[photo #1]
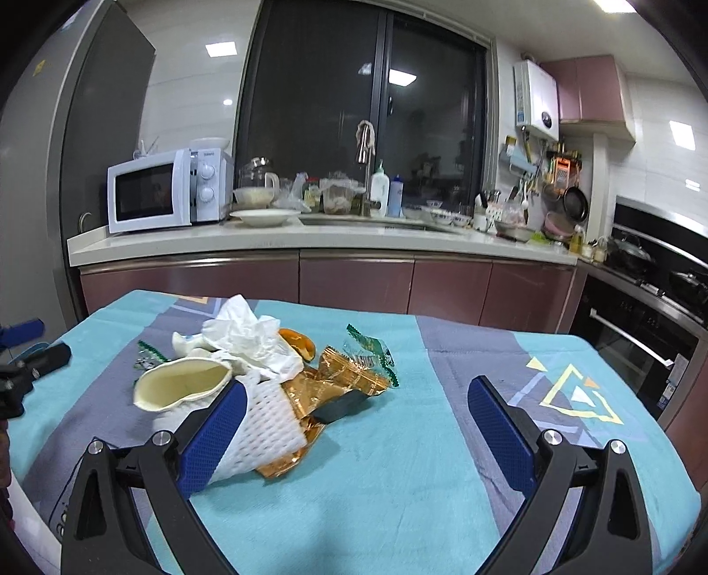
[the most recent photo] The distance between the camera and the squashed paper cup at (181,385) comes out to 185 millimeters.
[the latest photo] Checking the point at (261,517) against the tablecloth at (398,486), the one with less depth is the point at (261,517).
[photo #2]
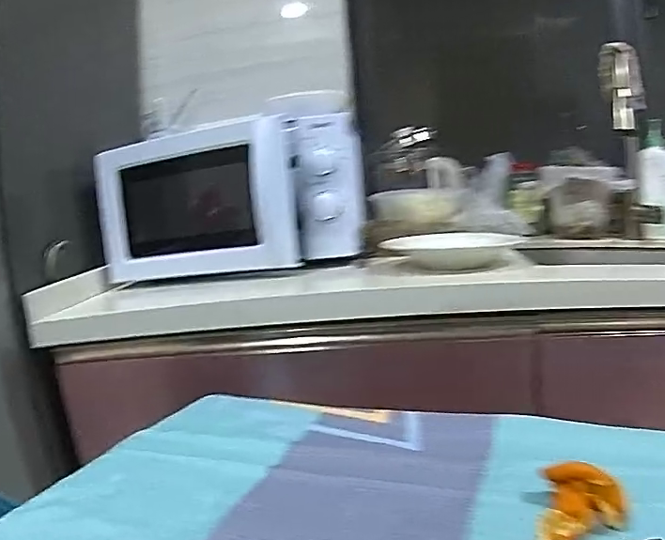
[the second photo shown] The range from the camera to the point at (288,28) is 1301 millimeters.
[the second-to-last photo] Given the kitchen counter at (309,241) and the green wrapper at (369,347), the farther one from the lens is the kitchen counter.
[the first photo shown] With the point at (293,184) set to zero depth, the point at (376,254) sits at -417 millimeters.
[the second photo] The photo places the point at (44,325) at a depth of 830 millimeters.
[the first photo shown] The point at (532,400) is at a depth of 265 millimeters.
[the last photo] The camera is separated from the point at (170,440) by 524 millimeters.
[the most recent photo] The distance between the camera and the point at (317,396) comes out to 784 millimeters.
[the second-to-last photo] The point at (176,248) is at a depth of 592 millimeters.
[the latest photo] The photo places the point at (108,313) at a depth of 821 millimeters.
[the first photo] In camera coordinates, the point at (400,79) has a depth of 1162 millimeters.
